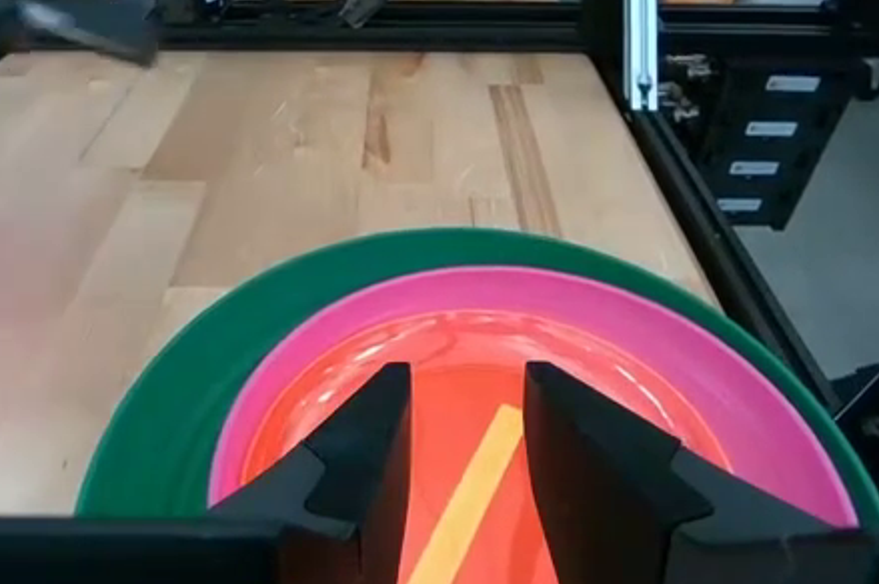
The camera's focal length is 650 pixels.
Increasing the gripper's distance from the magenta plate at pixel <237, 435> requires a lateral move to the right.
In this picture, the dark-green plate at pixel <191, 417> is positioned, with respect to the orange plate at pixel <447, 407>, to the left.
